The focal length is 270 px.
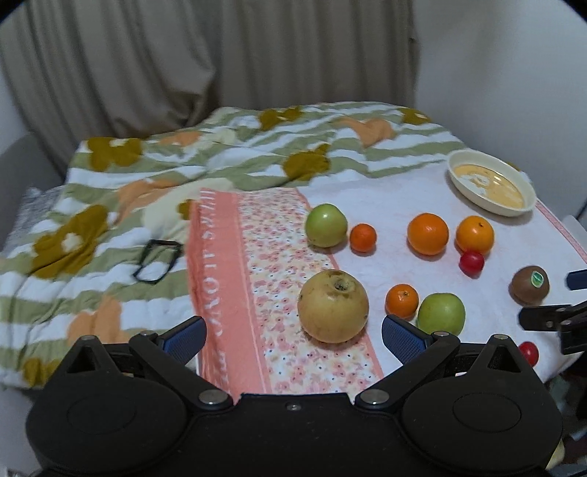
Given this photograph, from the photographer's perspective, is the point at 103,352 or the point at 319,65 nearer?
the point at 103,352

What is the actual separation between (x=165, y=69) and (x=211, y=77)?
227 millimetres

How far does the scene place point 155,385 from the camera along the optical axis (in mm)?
61

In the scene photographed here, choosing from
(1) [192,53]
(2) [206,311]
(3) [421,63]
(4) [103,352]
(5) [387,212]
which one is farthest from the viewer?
(3) [421,63]

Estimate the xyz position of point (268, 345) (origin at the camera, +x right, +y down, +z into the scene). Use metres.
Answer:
(-0.027, 0.094, 0.275)

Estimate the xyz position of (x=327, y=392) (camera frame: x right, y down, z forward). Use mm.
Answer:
(32, 130, 237)

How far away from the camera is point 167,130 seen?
3.862 ft

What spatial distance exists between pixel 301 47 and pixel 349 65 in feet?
0.964

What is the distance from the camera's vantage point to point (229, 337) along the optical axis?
283mm

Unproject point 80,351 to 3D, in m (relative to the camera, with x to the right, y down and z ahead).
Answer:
(-0.077, 0.034, 0.072)

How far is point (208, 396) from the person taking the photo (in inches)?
2.39

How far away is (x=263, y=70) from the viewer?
118.3cm

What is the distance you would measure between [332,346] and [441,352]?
19.8 centimetres

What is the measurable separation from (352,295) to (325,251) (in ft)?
0.393

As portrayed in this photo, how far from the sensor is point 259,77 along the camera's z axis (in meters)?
1.210

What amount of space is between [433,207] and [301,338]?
0.979ft

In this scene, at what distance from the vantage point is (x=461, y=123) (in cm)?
102.4

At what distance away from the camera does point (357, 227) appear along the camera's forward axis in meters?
0.336

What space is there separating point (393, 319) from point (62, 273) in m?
0.863

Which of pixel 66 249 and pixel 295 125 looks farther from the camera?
pixel 295 125

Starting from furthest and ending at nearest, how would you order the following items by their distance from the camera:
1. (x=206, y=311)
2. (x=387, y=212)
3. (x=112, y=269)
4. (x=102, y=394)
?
1. (x=112, y=269)
2. (x=387, y=212)
3. (x=206, y=311)
4. (x=102, y=394)

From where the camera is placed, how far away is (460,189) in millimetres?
402

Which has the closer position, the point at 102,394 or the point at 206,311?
the point at 102,394
